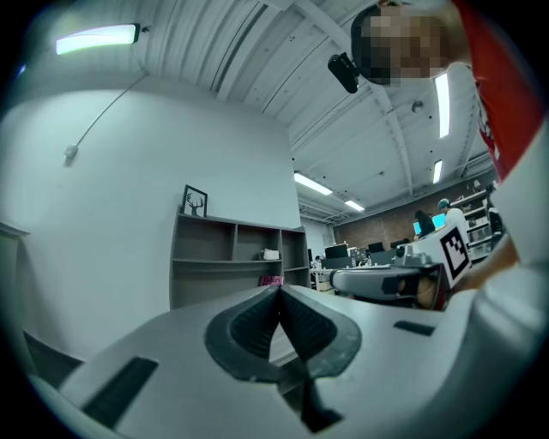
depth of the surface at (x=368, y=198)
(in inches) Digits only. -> 143.5
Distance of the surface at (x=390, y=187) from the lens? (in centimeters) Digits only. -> 299.9
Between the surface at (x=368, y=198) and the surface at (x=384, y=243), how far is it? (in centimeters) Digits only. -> 164.1
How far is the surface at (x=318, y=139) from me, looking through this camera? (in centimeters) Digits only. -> 189.7
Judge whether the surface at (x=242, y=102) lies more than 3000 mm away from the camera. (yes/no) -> No.
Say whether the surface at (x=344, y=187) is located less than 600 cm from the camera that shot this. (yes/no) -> Yes.
